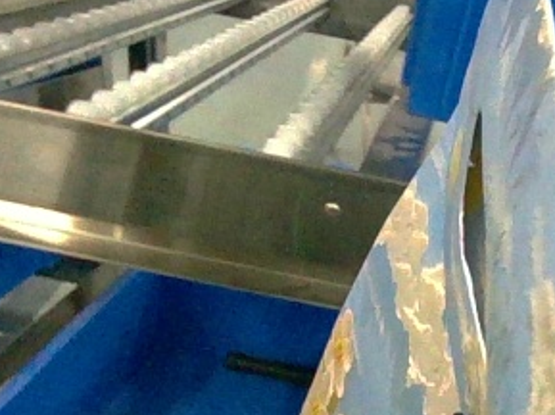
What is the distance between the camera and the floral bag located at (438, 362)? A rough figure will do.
119 mm

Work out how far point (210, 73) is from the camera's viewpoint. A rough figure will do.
844 mm

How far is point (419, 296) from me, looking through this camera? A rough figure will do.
133 mm

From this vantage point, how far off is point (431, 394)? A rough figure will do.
119 mm

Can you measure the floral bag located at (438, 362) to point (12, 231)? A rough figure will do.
476 mm

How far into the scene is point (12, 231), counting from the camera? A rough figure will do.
551 mm

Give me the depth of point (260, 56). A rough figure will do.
986 mm

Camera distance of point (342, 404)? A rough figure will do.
158 mm

